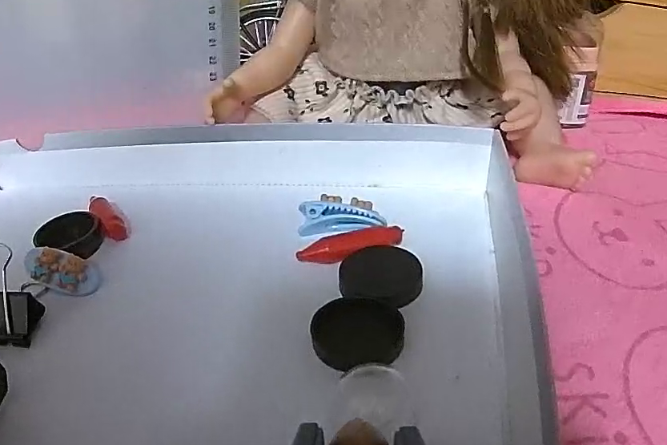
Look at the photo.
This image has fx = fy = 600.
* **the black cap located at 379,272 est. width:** 3cm
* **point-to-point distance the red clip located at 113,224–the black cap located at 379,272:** 13cm
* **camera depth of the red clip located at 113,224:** 26cm
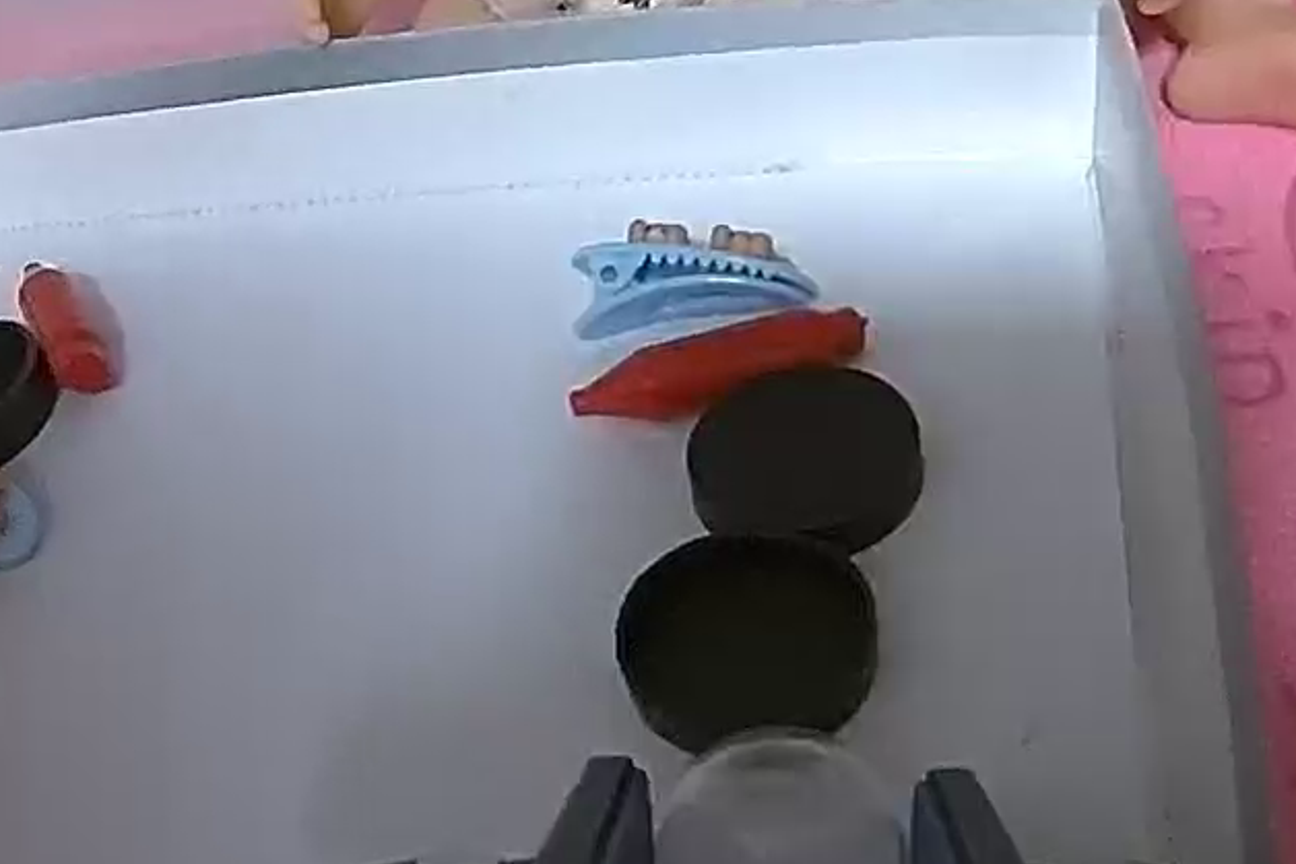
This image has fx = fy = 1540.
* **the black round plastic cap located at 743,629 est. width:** 3cm
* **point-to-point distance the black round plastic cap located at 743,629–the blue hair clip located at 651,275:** 7cm
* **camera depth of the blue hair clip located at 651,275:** 24cm
